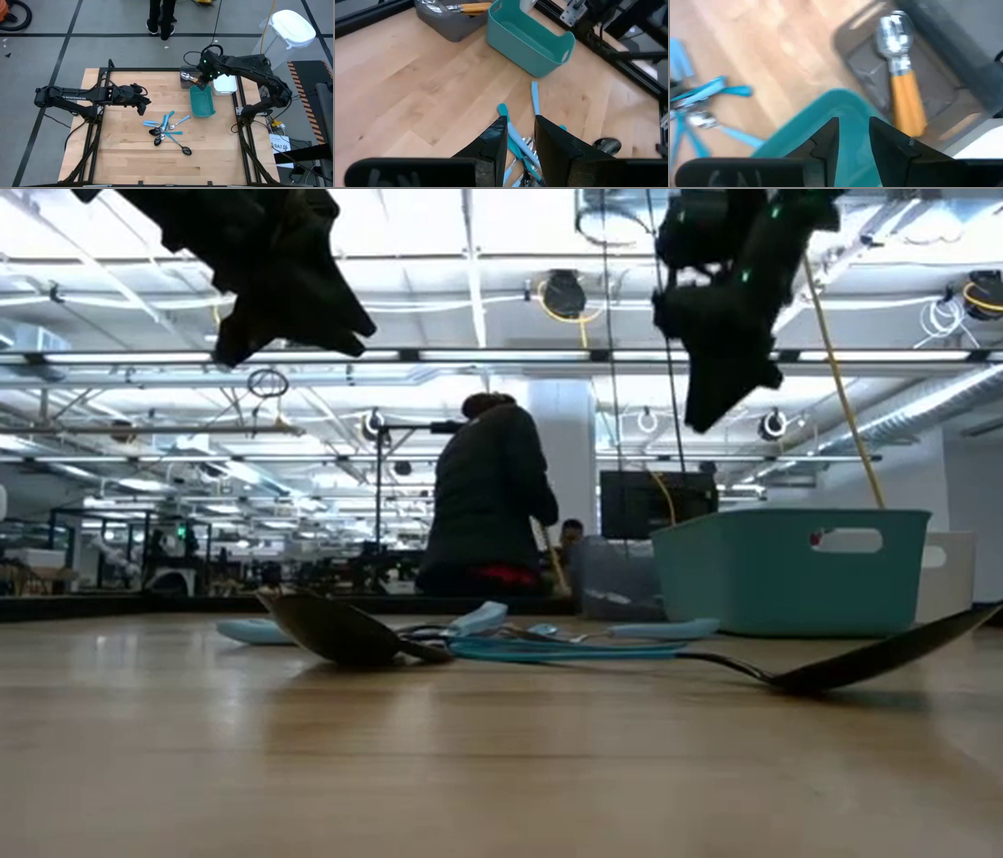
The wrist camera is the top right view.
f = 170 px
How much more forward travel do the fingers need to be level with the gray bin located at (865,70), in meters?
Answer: About 0.19 m, forward only.
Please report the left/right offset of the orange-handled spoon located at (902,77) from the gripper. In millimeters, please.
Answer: Just about 92 mm right.
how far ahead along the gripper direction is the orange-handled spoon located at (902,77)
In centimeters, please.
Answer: It's 16 cm.
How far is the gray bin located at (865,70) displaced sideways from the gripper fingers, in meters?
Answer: For the gray bin located at (865,70): 0.04 m right.
